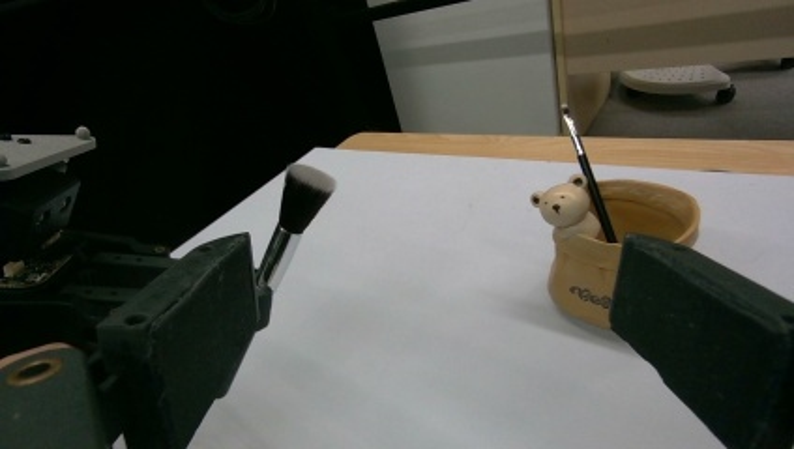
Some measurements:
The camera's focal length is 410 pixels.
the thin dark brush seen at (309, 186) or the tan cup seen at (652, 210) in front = the thin dark brush
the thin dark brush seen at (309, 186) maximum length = 0.03 metres
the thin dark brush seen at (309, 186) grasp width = 0.02 metres
